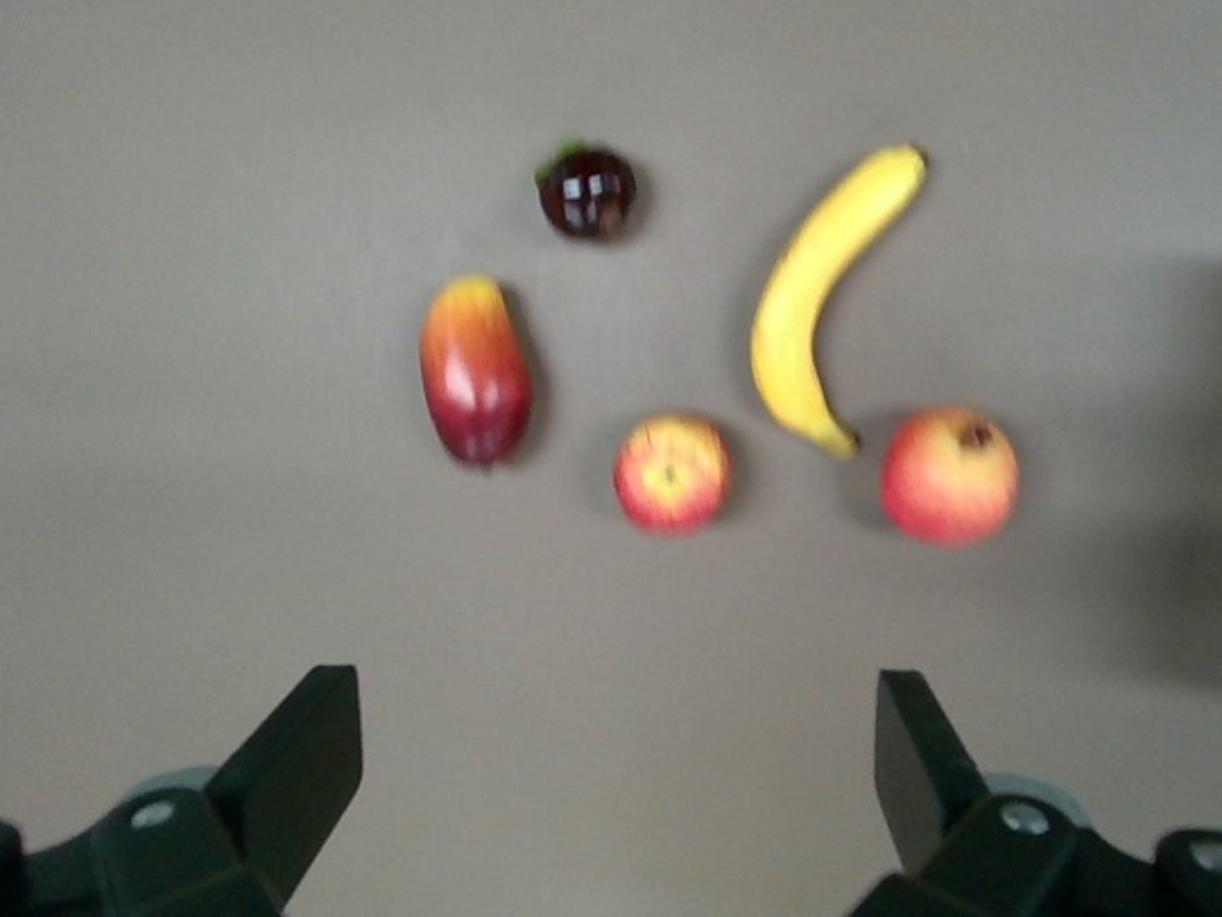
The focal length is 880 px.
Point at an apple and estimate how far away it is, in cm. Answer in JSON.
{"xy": [949, 465], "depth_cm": 48.5}
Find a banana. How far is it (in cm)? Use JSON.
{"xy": [874, 193], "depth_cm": 51.8}
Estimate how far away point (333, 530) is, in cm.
61.4
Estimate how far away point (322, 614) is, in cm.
61.9
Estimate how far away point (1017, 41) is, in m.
0.535
